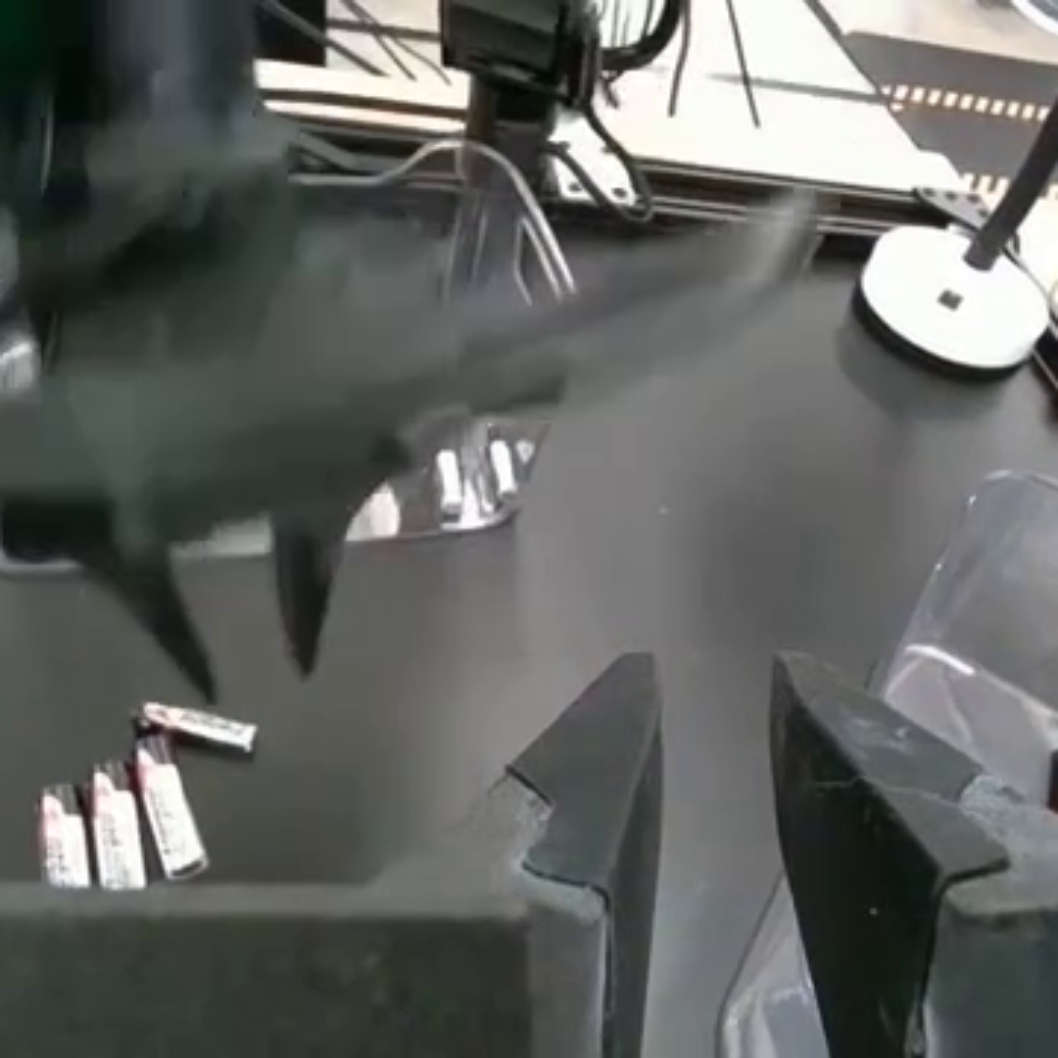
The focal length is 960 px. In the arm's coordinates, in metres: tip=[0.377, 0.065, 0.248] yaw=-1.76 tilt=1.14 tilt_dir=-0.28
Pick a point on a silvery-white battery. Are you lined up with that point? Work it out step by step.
Silvery-white battery: at (157, 774)
Spot straight below the gripper: below the image
Offset right in the image ≈ -0.129 m
Offset up in the image ≈ 0.109 m
Image right, in the arm's axes = (cos(yaw), sin(yaw)) = (cos(-1.76), sin(-1.76)) = (-0.188, -0.982)
Image up, in the arm's axes = (-sin(yaw), cos(yaw)) = (0.982, -0.188)
Move = offset right · image right + offset up · image up = -0.129 · (-0.188, -0.982) + 0.109 · (0.982, -0.188) = (0.131, 0.106) m
Target = tip + move = (0.377, 0.065) + (0.131, 0.106) = (0.508, 0.171) m
Distance to move = √(0.131² + 0.106²) = 0.169 m
Lined up (within 0.02 m)? 0.169 ≥ 0.02, so no
